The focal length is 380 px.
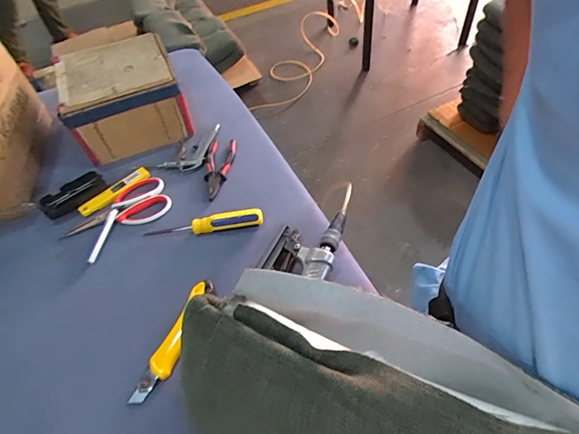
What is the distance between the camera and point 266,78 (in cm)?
218.3

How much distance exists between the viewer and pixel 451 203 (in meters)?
1.525

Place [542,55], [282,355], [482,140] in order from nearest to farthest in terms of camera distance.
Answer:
[542,55], [282,355], [482,140]

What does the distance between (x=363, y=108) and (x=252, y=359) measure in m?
1.925

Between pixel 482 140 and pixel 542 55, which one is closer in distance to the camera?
pixel 542 55

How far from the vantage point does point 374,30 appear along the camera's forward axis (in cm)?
218.5

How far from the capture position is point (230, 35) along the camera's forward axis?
211.2cm

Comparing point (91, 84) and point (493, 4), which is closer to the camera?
point (91, 84)

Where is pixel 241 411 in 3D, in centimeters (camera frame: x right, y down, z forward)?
(-4.3, 17.4, 33.5)

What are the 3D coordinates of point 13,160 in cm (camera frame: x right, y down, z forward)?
(-49.5, -10.1, 67.6)

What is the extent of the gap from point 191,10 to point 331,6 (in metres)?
0.865

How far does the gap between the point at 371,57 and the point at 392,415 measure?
2255mm

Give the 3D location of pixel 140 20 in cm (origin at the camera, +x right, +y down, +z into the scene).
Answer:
(-83.7, -110.1, 211.1)

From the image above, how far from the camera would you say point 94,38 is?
229.3 cm

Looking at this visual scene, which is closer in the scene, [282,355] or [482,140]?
[282,355]

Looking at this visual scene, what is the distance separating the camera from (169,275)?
58.6 centimetres

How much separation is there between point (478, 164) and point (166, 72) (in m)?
1.298

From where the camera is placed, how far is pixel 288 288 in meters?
0.357

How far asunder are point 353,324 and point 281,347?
2.87 inches

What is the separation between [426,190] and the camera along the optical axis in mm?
1574

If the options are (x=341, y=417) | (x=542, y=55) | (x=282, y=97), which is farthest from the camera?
(x=282, y=97)

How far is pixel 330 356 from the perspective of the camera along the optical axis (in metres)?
0.302

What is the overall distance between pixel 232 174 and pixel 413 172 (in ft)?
3.822
